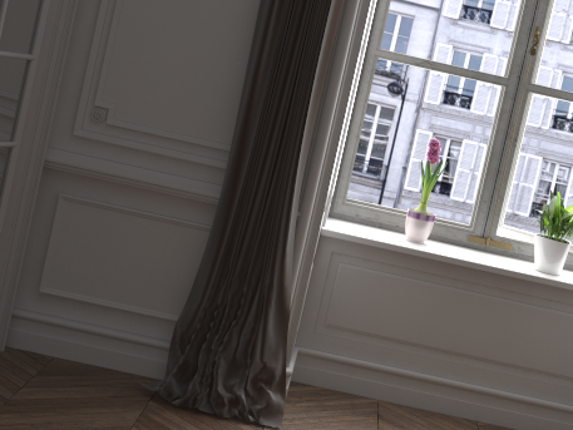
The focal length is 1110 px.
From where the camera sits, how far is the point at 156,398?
4.39 meters

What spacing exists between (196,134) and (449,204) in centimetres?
385

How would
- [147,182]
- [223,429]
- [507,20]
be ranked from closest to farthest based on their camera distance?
1. [223,429]
2. [147,182]
3. [507,20]

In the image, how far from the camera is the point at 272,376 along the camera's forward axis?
441 cm

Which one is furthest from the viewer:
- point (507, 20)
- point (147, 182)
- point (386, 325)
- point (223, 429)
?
point (507, 20)

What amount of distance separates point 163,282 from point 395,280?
39.7 inches

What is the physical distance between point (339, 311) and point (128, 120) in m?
1.24

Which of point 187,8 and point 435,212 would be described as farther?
point 435,212

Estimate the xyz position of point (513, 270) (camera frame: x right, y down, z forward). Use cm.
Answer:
(98, 24, 478)

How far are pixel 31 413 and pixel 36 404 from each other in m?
0.09

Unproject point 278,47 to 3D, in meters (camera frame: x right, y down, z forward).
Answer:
(-0.03, -0.66, 4.34)

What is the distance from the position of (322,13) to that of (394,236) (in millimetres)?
1192

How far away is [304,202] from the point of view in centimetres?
445

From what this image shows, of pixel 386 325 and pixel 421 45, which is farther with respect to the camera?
pixel 421 45

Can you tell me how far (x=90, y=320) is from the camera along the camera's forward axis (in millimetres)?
4635

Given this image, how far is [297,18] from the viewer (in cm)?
433

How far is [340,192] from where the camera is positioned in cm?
514

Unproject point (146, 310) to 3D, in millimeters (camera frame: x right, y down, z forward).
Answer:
(-560, 379, 4599)

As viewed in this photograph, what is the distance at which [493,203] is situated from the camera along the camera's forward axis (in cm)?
510

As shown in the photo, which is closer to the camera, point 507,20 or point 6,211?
point 6,211

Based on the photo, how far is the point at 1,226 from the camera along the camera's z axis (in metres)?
4.33

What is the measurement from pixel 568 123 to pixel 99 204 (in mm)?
4334

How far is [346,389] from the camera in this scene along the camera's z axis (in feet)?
16.2
